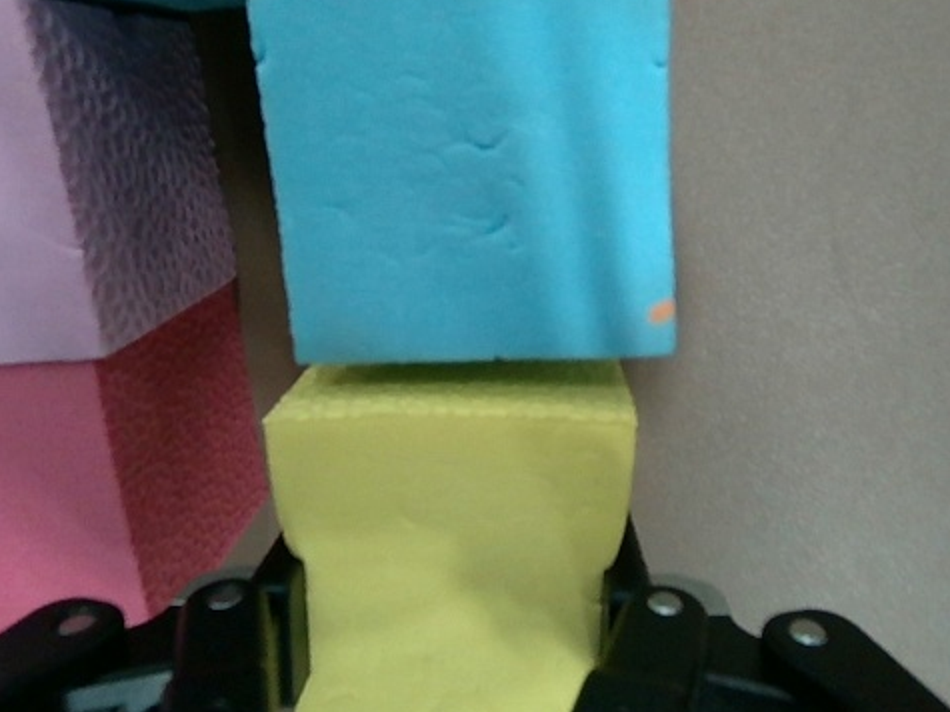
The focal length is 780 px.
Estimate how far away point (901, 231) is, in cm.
16.4
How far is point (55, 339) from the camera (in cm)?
12.7
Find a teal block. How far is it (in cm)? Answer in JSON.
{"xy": [463, 159], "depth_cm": 11.6}
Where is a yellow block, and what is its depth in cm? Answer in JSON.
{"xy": [451, 529], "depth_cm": 12.5}
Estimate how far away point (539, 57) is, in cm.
11.1
